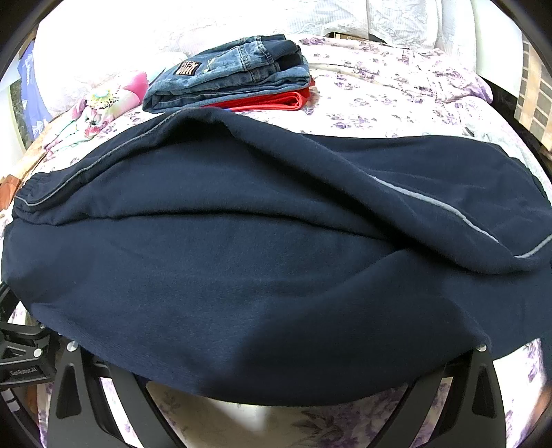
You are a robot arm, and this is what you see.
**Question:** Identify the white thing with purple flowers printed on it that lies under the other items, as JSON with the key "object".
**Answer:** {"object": "bedsheet"}

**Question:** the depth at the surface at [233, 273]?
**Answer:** 110mm

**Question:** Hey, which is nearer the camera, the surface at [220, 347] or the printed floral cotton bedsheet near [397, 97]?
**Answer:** the surface at [220, 347]

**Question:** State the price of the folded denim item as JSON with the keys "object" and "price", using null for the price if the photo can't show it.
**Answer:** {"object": "folded denim item", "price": null}

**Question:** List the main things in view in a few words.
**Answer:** Clothing, patterned bedsheet, black gripper

